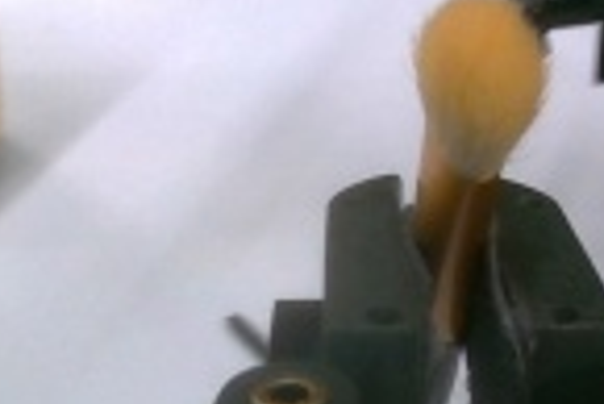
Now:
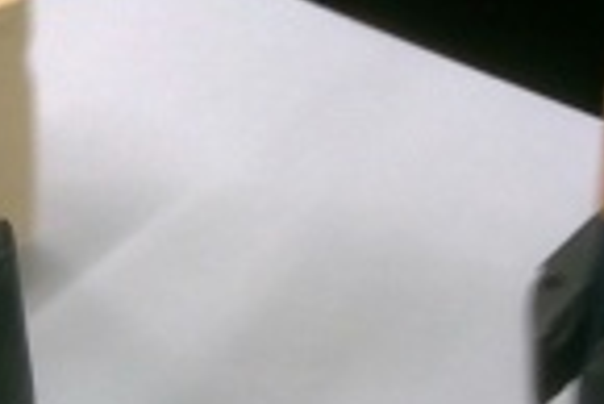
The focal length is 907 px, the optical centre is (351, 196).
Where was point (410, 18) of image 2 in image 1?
out of view
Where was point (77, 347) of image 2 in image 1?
[53, 233]
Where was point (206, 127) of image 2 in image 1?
[161, 8]
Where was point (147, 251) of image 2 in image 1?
[113, 137]
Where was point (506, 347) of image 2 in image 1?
hidden
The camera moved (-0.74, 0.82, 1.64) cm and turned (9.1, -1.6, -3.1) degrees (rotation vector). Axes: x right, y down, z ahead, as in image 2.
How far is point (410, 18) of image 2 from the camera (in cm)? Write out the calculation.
Same point in image 1: out of view, so can't triangulate
Depth ≈ 100.2 cm
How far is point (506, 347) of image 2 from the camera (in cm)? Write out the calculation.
Same point in image 1: hidden, so can't triangulate
Depth ≈ 36.0 cm
